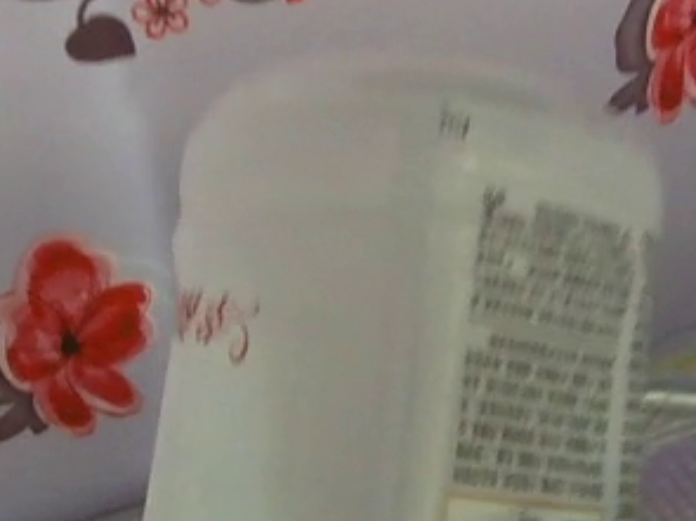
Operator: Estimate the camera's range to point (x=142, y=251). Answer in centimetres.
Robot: Somewhere near 39.6 cm.
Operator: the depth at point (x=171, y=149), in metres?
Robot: Approximately 0.372 m.
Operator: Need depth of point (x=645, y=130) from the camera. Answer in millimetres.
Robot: The depth is 485 mm.
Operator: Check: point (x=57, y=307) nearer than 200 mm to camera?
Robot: No.
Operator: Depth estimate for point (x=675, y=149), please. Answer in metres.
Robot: Roughly 0.505 m.
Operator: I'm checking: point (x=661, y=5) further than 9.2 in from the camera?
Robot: Yes.
